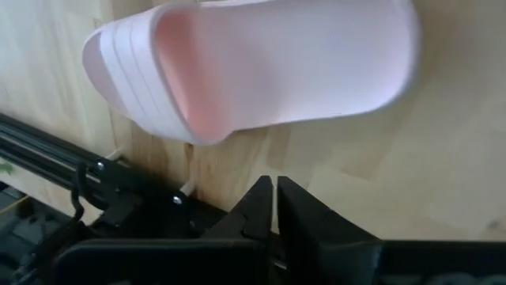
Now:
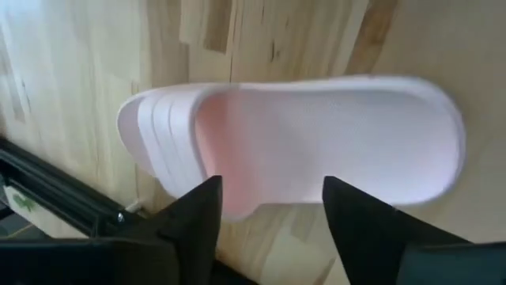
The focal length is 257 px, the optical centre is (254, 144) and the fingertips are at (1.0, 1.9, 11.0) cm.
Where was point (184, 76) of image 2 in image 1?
[147, 5]
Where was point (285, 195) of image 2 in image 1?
[255, 120]
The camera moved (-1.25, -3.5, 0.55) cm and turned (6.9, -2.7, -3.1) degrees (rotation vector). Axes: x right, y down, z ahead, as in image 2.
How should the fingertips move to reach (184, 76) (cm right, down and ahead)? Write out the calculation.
Match in image 1: (147, 5)
Lens distortion: small
With the camera's turn undone = (147, 5) rotated by (-6.9, 2.7, 3.1) degrees = (173, 40)
Disparity in y = 40 - 76 = -36 px
Pixels from centre = 40 - 144 = -104 px
Depth = (focal length * move down - pixels from centre * move ahead) / disparity = (257 * (-3.5) - (-104) * 0.55) / (-36) = (-899.5 - (-57.2)) / (-36) = -842.3 / (-36) = 23.4 cm
Right of the camera = (x - centre x) * depth / focal length = (184 - 254) * 23.4 / 257 = -6.4 cm
Down from the camera = (y - centre y) * depth / focal length = (76 - 144) * 23.4 / 257 = -6.2 cm
From the fingertips = (right, down, depth) - fingertips = (-6.4, -6.2, 23.4) - (1.0, 1.9, 11.0) = (-7.4, -8.1, 12.4) cm
Would closing now pinch that exact spot? no
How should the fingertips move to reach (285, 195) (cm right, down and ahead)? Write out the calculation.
Match in image 1: (255, 120)
Lens distortion: small
With the camera's turn undone = (255, 120) rotated by (-6.9, 2.7, 3.1) degrees = (268, 151)
Disparity in y = 151 - 195 = -44 px
Pixels from centre = 151 - 144 = 7 px
Depth = (focal length * move down - pixels from centre * move ahead) / disparity = (257 * (-3.5) - 7 * 0.55) / (-44) = (-899.5 - 3.85) / (-44) = -903.35 / (-44) = 20.5 cm
Right of the camera = (x - centre x) * depth / focal length = (285 - 254) * 20.5 / 257 = 2.5 cm
Down from the camera = (y - centre y) * depth / focal length = (195 - 144) * 20.5 / 257 = 4.1 cm
From the fingertips = (right, down, depth) - fingertips = (2.5, 4.1, 20.5) - (1.0, 1.9, 11.0) = (1.5, 2.2, 9.5) cm
Would closing now pinch that exact spot? no
